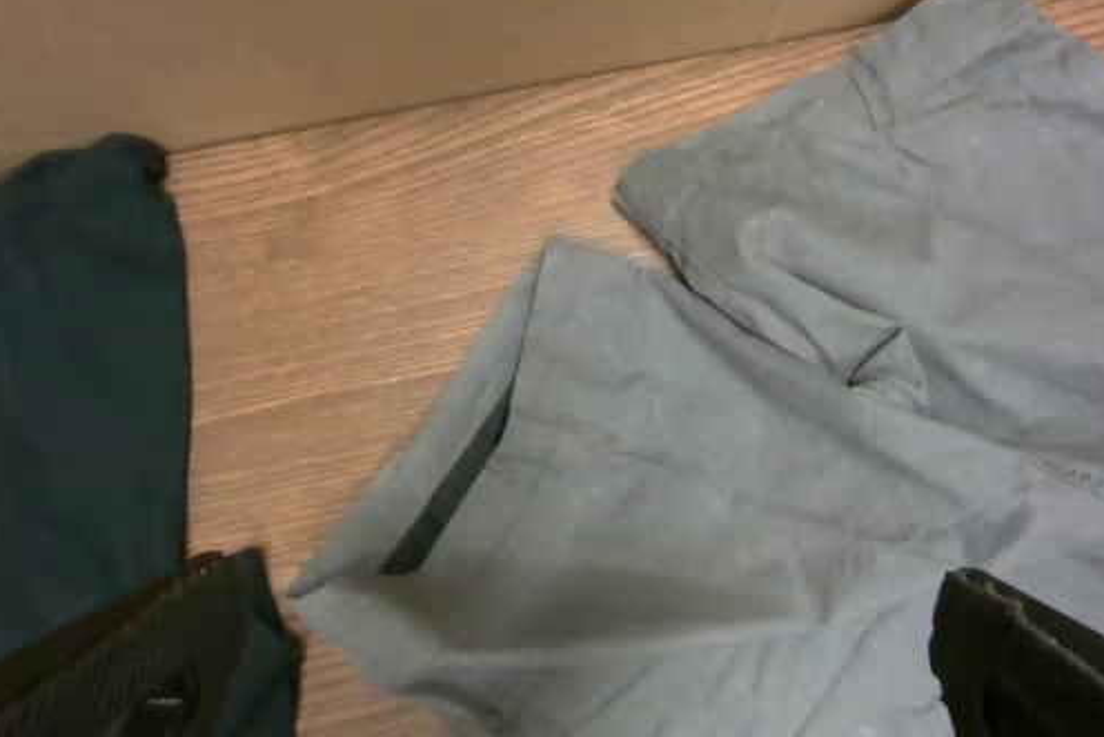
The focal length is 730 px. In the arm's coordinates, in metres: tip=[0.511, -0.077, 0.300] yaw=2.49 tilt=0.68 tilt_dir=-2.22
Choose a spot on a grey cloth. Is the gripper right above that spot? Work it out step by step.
Grey cloth: pixel (964, 370)
Spot straight below the gripper: (589, 526)
Error right in the image: about 0.202 m
Error up in the image: about 0.085 m
Image right, in the arm's axes = (cos(yaw), sin(yaw)) = (cos(2.49), sin(2.49)) = (-0.795, 0.606)
Image up, in the arm's axes = (-sin(yaw), cos(yaw)) = (-0.606, -0.795)
Move = error right * image right + error up * image up = 0.202 * (-0.795, 0.606) + 0.085 * (-0.606, -0.795) = (-0.212, 0.055) m
Target = tip + move = (0.511, -0.077) + (-0.212, 0.055) = (0.299, -0.022) m
Length of the move = sqrt((-0.212)^2 + 0.055^2) = 0.219 m
Lined up (within 0.02 m)? 0.219 >= 0.02, so no
